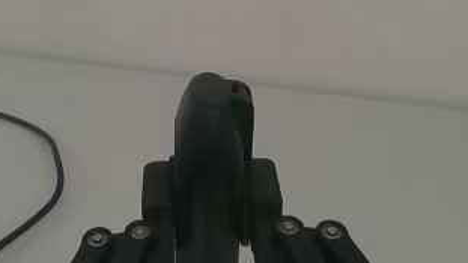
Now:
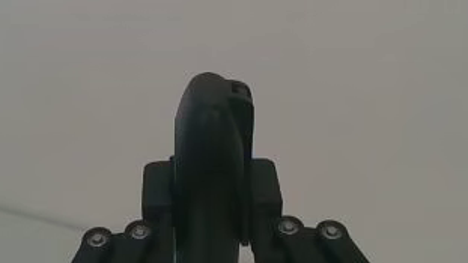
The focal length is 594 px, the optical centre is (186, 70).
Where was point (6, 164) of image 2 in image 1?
out of view
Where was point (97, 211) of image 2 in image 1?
[14, 27]
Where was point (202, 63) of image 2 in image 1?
out of view
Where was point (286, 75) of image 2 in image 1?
out of view
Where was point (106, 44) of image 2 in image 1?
out of view
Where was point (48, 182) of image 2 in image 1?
out of view
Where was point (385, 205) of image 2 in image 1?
out of view
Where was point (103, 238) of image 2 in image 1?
on the gripper
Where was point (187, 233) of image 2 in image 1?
on the gripper
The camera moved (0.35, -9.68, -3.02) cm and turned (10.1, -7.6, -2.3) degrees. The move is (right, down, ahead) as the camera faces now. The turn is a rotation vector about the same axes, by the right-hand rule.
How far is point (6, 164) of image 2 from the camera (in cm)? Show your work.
Same point in image 1: out of view, so can't triangulate
Depth by eye ~ 68.5 cm
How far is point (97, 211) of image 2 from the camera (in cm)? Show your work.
Same point in image 1: (14, 27)
Lens distortion: small
With the camera's turn undone = (14, 27) rotated by (-10.1, 7.6, 2.3) degrees = (96, 127)
Disparity in y = 127 - 211 = -84 px
Pixels from centre = 127 - 70 = 57 px
Depth = (focal length * move down - pixels from centre * move ahead) / disparity = (594 * (-9.68) - 57 * (-3.02)) / (-84) = (-5749.92 - (-172.14)) / (-84) = -5577.78 / (-84) = 66.4 cm
